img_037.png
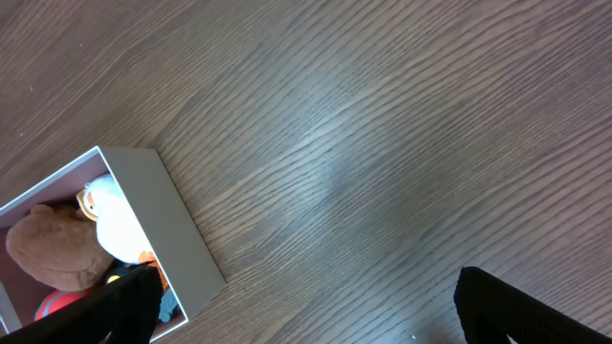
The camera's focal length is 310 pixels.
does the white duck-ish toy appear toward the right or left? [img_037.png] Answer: left
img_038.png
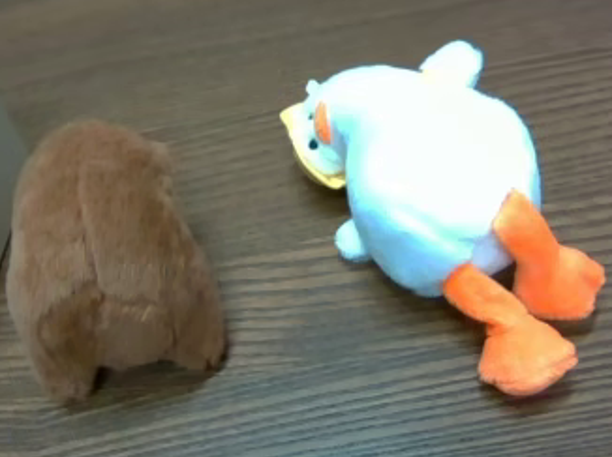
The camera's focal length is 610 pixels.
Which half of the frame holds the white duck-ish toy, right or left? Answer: right
